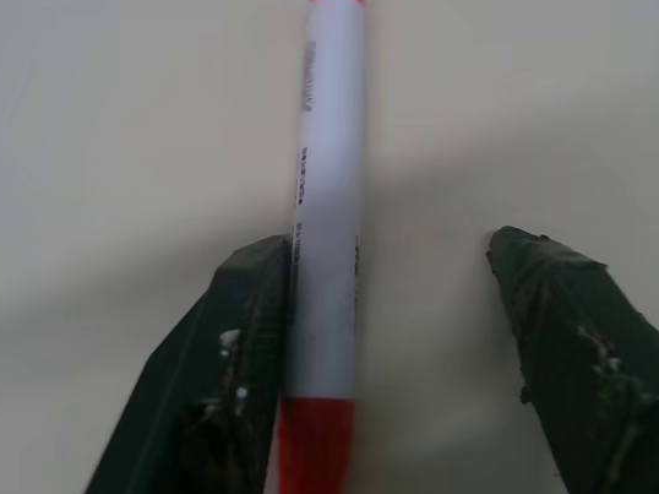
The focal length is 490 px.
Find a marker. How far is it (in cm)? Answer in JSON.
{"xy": [319, 402], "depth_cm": 8.9}
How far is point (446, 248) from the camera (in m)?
0.107
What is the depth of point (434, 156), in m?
0.116
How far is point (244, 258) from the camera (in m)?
0.087
